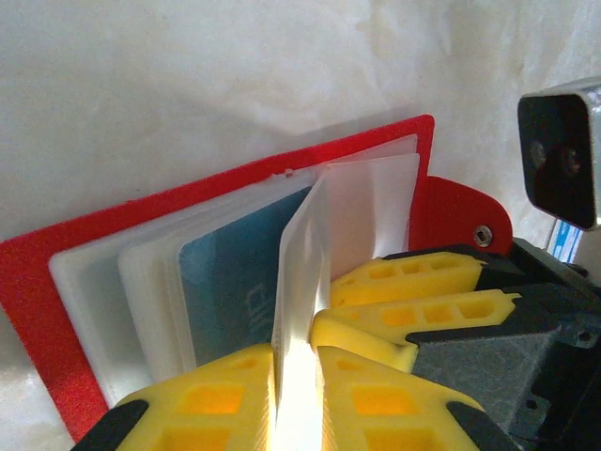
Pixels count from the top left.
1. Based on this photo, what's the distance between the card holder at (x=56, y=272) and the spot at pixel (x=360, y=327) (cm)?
8.1 centimeters or so.
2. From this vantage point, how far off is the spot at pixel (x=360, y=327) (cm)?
Close to 11.1 centimeters.
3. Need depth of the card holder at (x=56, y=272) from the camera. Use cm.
The camera is 8.3 centimeters from the card holder at (x=56, y=272).
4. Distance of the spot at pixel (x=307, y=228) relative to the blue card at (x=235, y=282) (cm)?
I get 2.7 centimeters.
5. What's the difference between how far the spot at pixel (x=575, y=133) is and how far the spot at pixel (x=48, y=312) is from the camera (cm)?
Depth difference is 2.3 centimeters.
